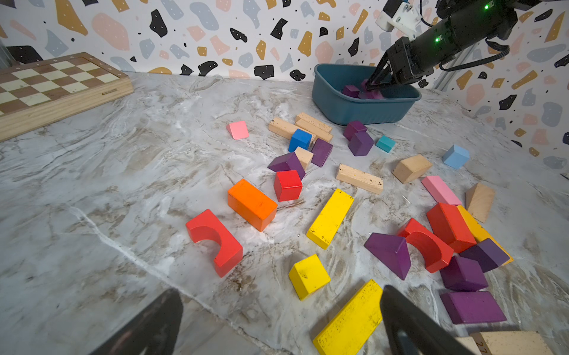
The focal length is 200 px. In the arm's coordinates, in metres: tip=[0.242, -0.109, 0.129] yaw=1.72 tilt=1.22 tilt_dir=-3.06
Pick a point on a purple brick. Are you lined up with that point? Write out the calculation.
Purple brick: at (471, 307)
Where the gripper would land if it went straight down: (258, 334)
Offset right in the picture ≈ 0.230 m
Offset up in the picture ≈ 0.025 m
Picture right, in the arm's axes = (cos(yaw), sin(yaw)) = (cos(1.72), sin(1.72)) = (-0.149, 0.989)
Picture up, in the arm's axes = (-sin(yaw), cos(yaw)) = (-0.989, -0.149)
Move = offset right * picture right + offset up * picture up = 0.230 * (-0.149, 0.989) + 0.025 * (-0.989, -0.149) = (-0.059, 0.224) m
New position = tip + move = (0.242, -0.109) + (-0.059, 0.224) = (0.183, 0.115) m
Distance to move = sqrt((-0.059)^2 + 0.224^2) = 0.232 m
Lined up (within 0.02 m)? 0.232 >= 0.02, so no
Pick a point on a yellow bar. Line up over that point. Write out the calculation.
Yellow bar: at (324, 227)
Where the gripper would land if it went straight down: (258, 334)
Offset right in the picture ≈ 0.073 m
Offset up in the picture ≈ 0.101 m
Picture right, in the arm's axes = (cos(yaw), sin(yaw)) = (cos(1.72), sin(1.72)) = (-0.149, 0.989)
Picture up, in the arm's axes = (-sin(yaw), cos(yaw)) = (-0.989, -0.149)
Move = offset right * picture right + offset up * picture up = 0.073 * (-0.149, 0.989) + 0.101 * (-0.989, -0.149) = (-0.111, 0.057) m
New position = tip + move = (0.242, -0.109) + (-0.111, 0.057) = (0.131, -0.052) m
Distance to move = sqrt((-0.111)^2 + 0.057^2) = 0.125 m
Lined up to begin with (within 0.02 m)? 0.125 >= 0.02, so no
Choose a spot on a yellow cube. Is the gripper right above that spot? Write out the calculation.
Yellow cube: at (309, 276)
Where the gripper would land if it went straight down: (258, 334)
Offset right in the picture ≈ 0.043 m
Offset up in the picture ≈ 0.040 m
Picture right, in the arm's axes = (cos(yaw), sin(yaw)) = (cos(1.72), sin(1.72)) = (-0.149, 0.989)
Picture up, in the arm's axes = (-sin(yaw), cos(yaw)) = (-0.989, -0.149)
Move = offset right * picture right + offset up * picture up = 0.043 * (-0.149, 0.989) + 0.040 * (-0.989, -0.149) = (-0.046, 0.037) m
New position = tip + move = (0.242, -0.109) + (-0.046, 0.037) = (0.196, -0.072) m
Distance to move = sqrt((-0.046)^2 + 0.037^2) = 0.059 m
Lined up (within 0.02 m)? 0.059 >= 0.02, so no
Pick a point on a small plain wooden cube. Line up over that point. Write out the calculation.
Small plain wooden cube: at (412, 166)
Where the gripper would land if it went straight down: (258, 334)
Offset right in the picture ≈ 0.241 m
Offset up in the picture ≈ 0.220 m
Picture right, in the arm's axes = (cos(yaw), sin(yaw)) = (cos(1.72), sin(1.72)) = (-0.149, 0.989)
Picture up, in the arm's axes = (-sin(yaw), cos(yaw)) = (-0.989, -0.149)
Move = offset right * picture right + offset up * picture up = 0.241 * (-0.149, 0.989) + 0.220 * (-0.989, -0.149) = (-0.253, 0.206) m
New position = tip + move = (0.242, -0.109) + (-0.253, 0.206) = (-0.011, 0.097) m
Distance to move = sqrt((-0.253)^2 + 0.206^2) = 0.326 m
Lined up to begin with (within 0.02 m)? 0.326 >= 0.02, so no
